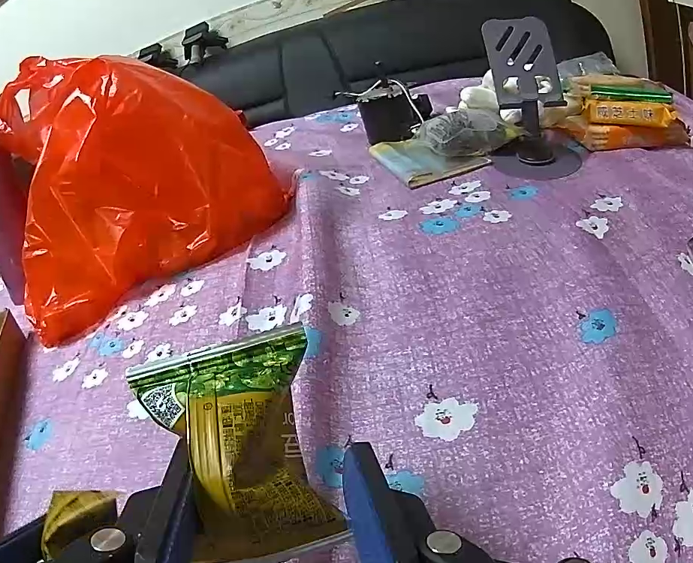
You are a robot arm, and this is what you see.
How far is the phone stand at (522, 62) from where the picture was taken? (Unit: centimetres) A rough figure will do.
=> 34 cm
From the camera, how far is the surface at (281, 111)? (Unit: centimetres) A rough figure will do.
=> 141 cm
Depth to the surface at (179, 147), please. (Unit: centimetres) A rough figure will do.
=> 33 cm
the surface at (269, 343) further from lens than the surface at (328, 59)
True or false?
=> false
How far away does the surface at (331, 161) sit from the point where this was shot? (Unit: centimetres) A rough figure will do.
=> 47 cm
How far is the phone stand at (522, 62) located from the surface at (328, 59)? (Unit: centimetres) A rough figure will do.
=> 114 cm
